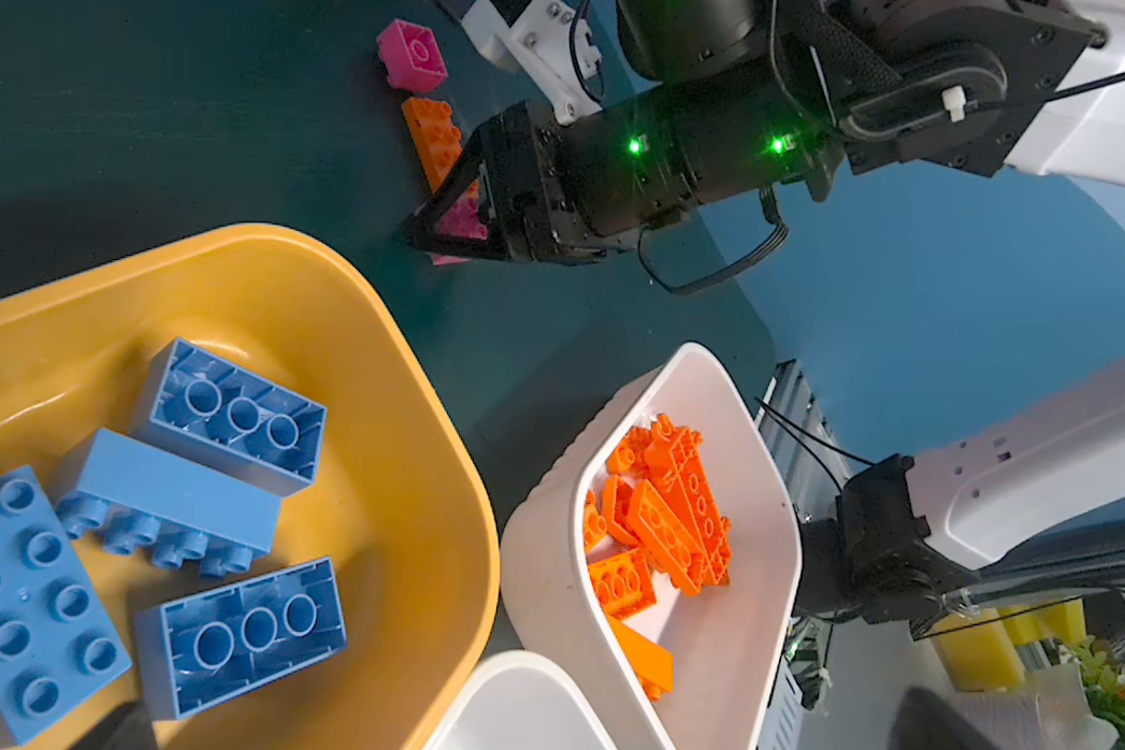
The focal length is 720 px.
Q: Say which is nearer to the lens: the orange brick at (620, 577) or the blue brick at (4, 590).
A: The blue brick.
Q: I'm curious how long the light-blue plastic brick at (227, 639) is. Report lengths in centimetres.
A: 6.7 centimetres.
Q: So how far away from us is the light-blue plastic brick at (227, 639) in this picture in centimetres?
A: 23.5 centimetres.
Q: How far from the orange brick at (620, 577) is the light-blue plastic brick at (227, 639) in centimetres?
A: 24.2 centimetres.
